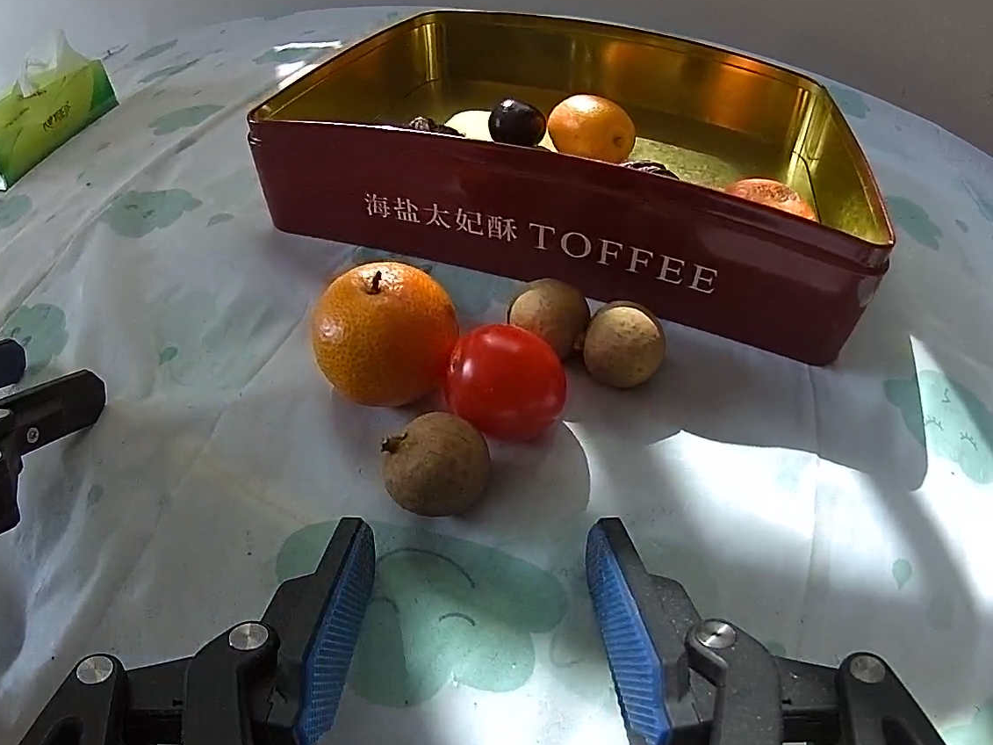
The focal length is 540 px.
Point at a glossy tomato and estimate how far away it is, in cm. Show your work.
Pixel: (506, 380)
Edge pixels: (449, 364), (564, 402)
Size in pixels = sqrt((564 - 449)^2 + (402 - 364)^2) = 121 px
Real size: about 3.0 cm
Distance = focal length * real size / size in pixels = 540 * 3.0 / 121 = 13.4 cm
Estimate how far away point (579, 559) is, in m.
0.125
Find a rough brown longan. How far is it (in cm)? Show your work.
Pixel: (435, 464)
Edge pixels: (382, 464), (491, 464)
Size in pixels = 491 - 382 = 109 px
Real size: about 2.5 cm
Distance = focal length * real size / size in pixels = 540 * 2.5 / 109 = 12.4 cm
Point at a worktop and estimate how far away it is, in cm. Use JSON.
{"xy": [874, 588], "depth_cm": 11.2}
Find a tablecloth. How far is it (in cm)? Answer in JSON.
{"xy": [874, 545], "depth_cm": 11.9}
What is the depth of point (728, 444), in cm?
14.3
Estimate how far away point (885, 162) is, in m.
0.259
